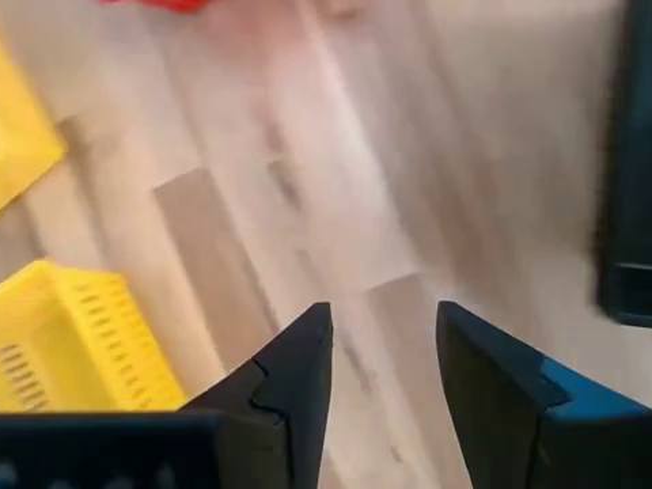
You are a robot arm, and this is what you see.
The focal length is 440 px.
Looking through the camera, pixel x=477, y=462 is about 8.0 centimetres away.
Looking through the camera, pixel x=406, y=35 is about 23.0 centimetres away.
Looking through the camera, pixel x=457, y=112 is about 22.7 centimetres away.
